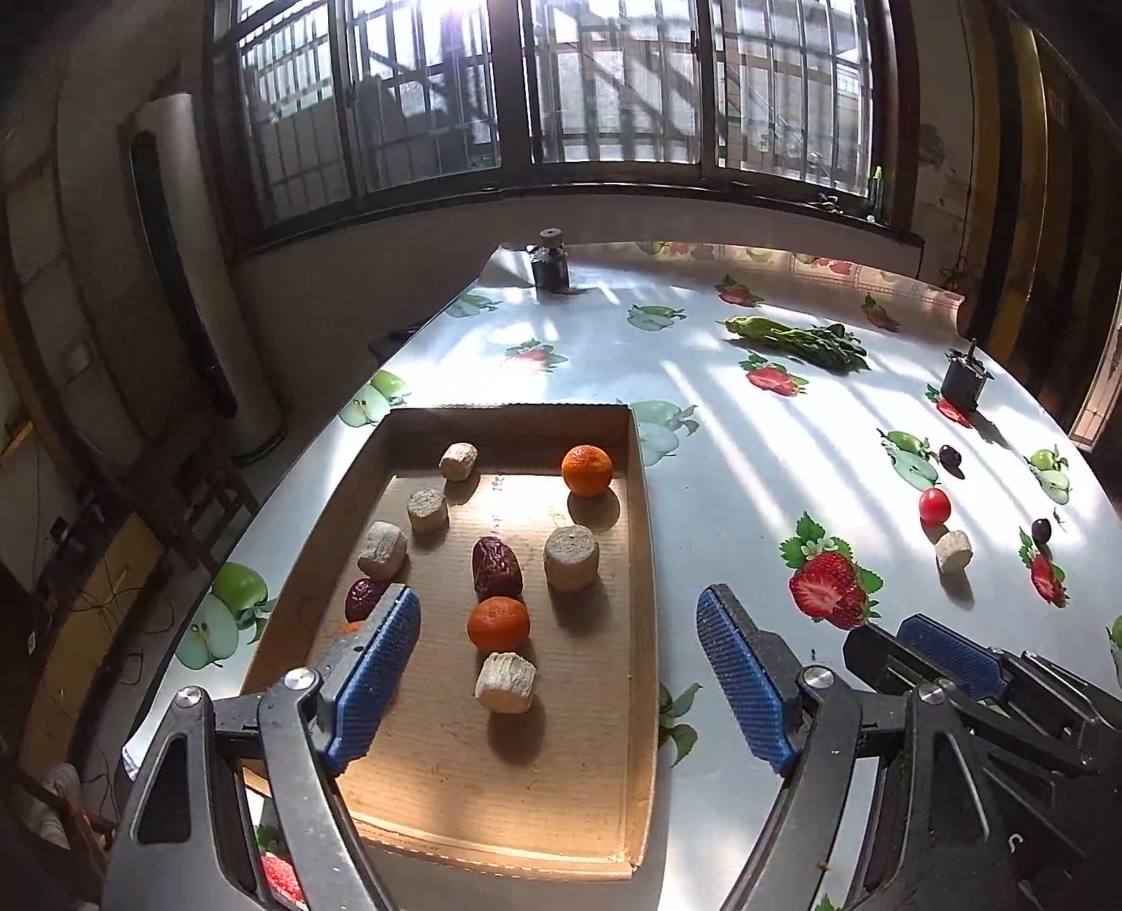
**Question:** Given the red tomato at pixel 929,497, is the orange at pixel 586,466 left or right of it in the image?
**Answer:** left

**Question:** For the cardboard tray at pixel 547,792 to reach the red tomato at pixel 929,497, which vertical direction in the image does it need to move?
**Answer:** up

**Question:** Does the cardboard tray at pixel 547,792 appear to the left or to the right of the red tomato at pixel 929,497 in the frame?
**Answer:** left

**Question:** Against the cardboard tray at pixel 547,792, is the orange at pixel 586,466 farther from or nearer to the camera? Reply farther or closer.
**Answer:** farther

